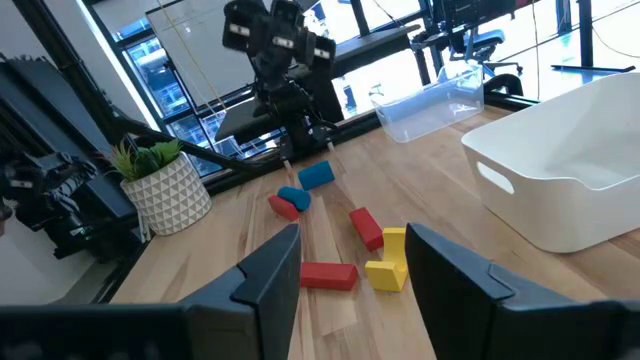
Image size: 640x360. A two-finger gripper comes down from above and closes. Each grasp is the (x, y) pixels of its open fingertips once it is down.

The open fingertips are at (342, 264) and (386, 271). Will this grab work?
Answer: No

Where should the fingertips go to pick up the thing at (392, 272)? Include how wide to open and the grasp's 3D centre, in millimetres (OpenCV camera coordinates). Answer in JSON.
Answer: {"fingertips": [[371, 300], [401, 262]], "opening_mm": 54, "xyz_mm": [60, 96, 315]}

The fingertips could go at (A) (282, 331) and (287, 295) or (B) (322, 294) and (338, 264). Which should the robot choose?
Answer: B

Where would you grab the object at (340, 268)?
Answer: [[301, 276], [364, 280]]

